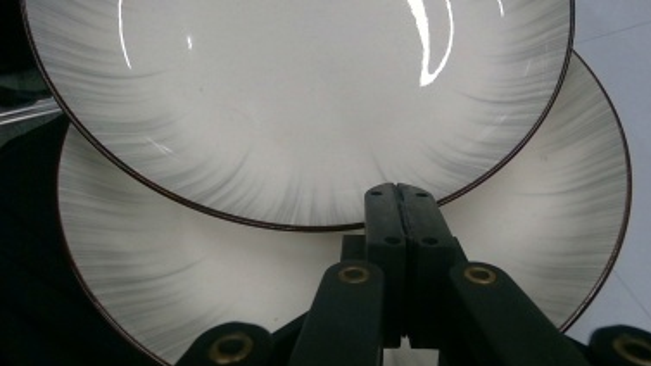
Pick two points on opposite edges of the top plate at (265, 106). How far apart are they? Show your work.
Actual size ≈ 15.3 cm
Opposite edges: (69, 114), (543, 114)
Size in the image = 543 − 69 = 474 px
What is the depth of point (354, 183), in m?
0.14
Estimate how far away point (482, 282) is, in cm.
6.7
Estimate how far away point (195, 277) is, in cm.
12.9
